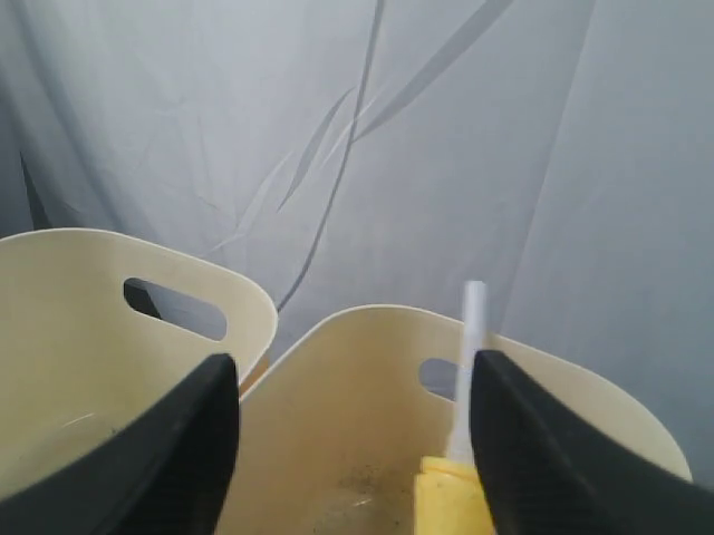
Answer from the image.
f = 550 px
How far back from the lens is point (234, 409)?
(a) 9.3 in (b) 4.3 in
(b)
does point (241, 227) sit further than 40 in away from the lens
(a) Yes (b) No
(b)
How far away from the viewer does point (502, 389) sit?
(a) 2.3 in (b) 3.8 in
(b)
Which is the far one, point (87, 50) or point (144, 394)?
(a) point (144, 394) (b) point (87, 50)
(b)
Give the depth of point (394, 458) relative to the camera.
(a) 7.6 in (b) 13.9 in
(b)
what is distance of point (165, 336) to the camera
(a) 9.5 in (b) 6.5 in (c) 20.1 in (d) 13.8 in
(d)
